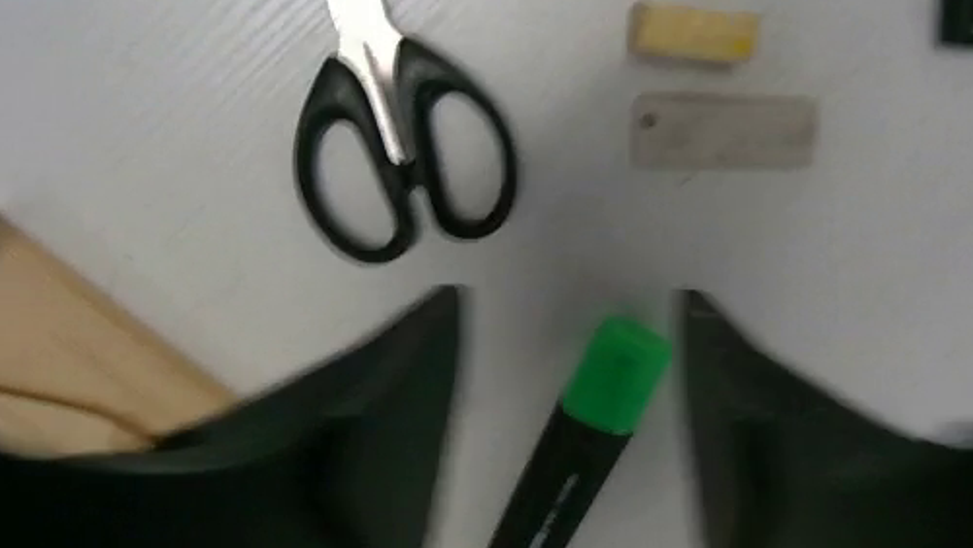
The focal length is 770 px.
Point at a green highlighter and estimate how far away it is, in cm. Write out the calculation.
Location: (591, 426)
Opposite edges: (541, 437), (608, 473)
Span in pixels = sqrt((608 - 541)^2 + (473 - 437)^2) = 76 px
Physical span ≈ 2.5 cm
Distance from the camera = focal length * physical span / span in pixels = 770 * 2.5 / 76 = 25.3 cm
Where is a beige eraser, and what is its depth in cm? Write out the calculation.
Location: (676, 32)
Opposite edges: (629, 26), (754, 40)
Span in pixels = sqrt((754 - 629)^2 + (40 - 26)^2) = 126 px
Physical span ≈ 3.4 cm
Distance from the camera = focal length * physical span / span in pixels = 770 * 3.4 / 126 = 20.8 cm
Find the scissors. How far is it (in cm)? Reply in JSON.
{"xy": [383, 84], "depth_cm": 22.2}
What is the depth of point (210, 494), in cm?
5.5
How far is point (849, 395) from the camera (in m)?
0.268
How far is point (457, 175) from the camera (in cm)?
23.2
